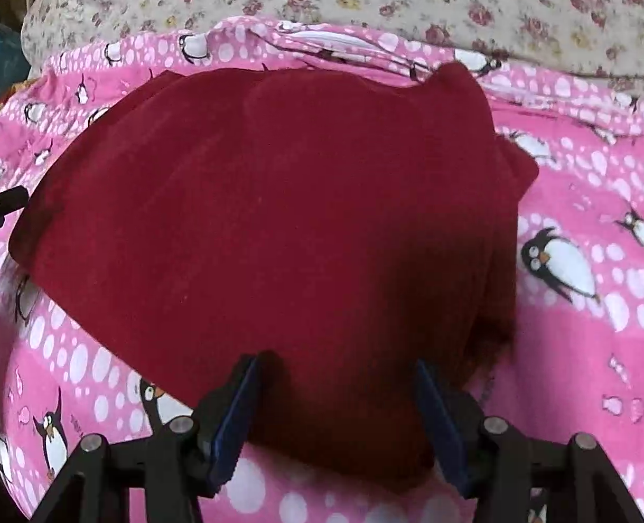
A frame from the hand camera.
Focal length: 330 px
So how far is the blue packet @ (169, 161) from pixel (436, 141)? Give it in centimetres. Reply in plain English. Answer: I can't see the blue packet here.
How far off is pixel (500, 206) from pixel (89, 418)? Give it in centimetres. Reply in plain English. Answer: That's roughly 25.0 cm.
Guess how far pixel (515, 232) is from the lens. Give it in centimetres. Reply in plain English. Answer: Roughly 14.3 cm.
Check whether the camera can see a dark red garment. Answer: Yes.
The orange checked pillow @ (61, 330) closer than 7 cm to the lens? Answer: There isn't an orange checked pillow in this view.
